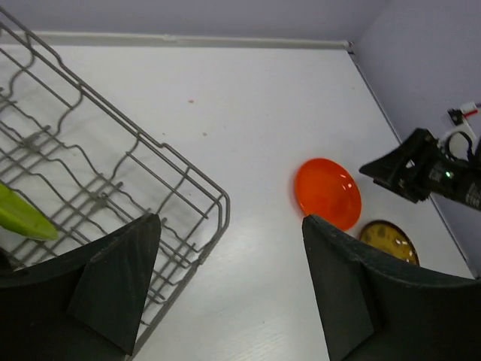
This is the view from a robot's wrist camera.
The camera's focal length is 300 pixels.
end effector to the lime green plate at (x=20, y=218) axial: 2.8 inches.
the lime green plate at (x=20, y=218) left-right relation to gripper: Left.
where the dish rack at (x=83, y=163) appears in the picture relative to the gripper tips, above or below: Above.
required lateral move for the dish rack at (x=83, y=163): Left.
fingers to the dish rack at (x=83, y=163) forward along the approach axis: 8.3 inches.
